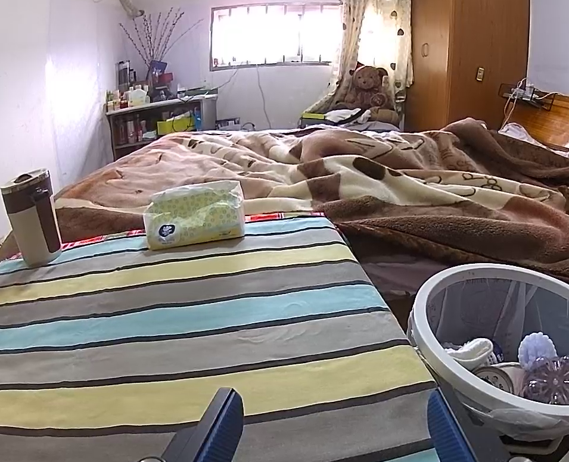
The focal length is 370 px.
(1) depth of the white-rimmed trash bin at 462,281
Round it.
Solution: 38 centimeters
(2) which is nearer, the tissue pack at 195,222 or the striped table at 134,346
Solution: the striped table
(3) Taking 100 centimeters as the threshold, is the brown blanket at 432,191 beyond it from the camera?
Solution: nope
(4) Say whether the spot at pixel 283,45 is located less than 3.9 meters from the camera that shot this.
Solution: yep
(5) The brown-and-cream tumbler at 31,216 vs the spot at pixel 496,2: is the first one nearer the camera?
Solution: yep
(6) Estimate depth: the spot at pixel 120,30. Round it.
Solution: 228 centimeters
